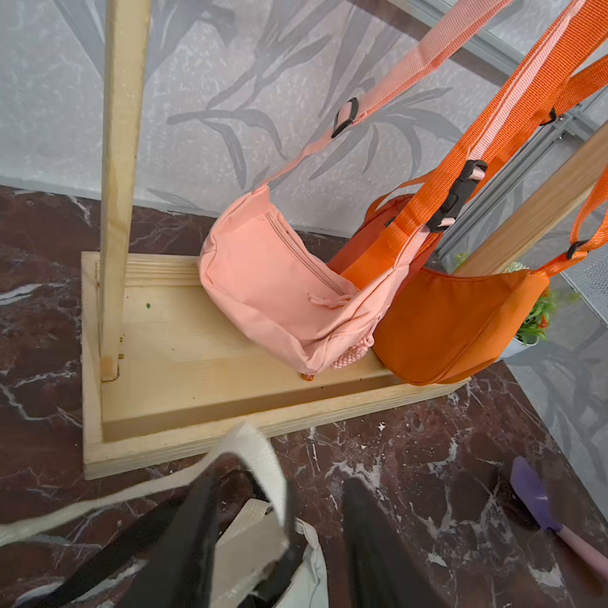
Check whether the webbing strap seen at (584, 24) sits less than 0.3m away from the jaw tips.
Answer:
No.
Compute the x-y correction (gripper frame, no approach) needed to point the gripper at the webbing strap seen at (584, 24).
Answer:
0.249m to the right, then 0.153m up.
